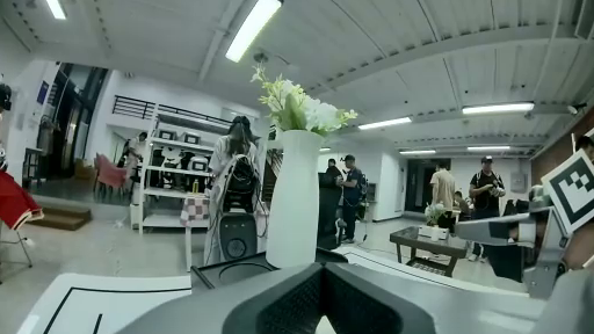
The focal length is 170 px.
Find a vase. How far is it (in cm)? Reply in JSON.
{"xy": [294, 198], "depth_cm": 27.7}
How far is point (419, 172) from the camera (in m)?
5.284
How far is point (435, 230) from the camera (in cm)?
126.7
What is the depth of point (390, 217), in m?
5.498
